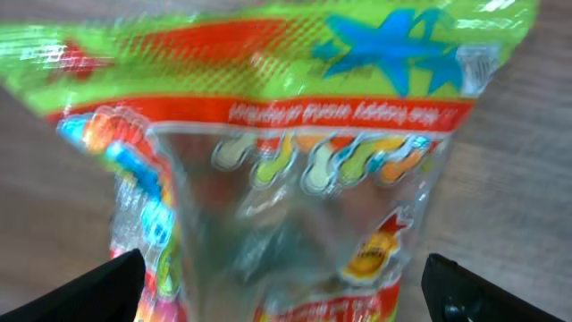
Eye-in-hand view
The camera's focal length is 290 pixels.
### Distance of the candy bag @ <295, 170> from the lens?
roughly 4.1 inches

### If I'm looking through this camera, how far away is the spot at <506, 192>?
roughly 3.9 inches

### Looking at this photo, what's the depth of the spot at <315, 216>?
roughly 4.2 inches

